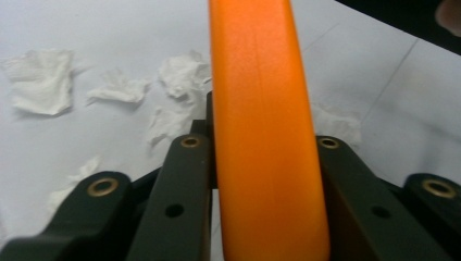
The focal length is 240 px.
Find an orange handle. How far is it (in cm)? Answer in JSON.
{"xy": [270, 182], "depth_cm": 6.5}
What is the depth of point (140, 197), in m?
0.077
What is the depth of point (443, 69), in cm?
28.6
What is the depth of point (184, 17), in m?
0.274
